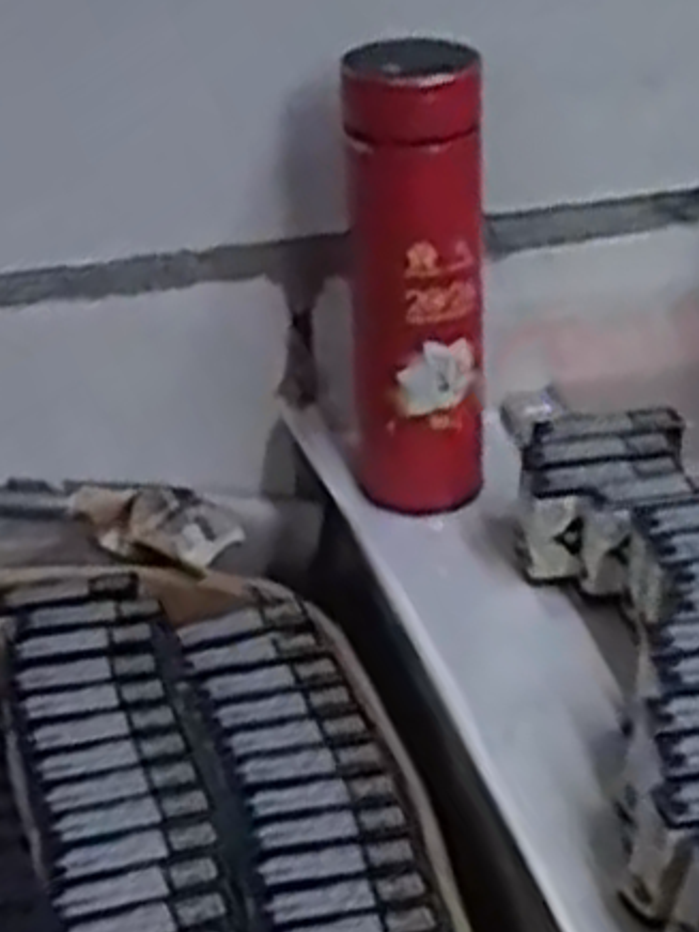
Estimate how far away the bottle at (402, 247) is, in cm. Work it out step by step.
Opposite edges: (412, 38), (412, 513)
True size ≈ 22.6 cm
Size in the image = 513 - 38 = 475 px
Focal length ≈ 1510 px
Distance from the camera = focal length · true size / size in the image = 1510 · 22.6 / 475 = 71.8 cm
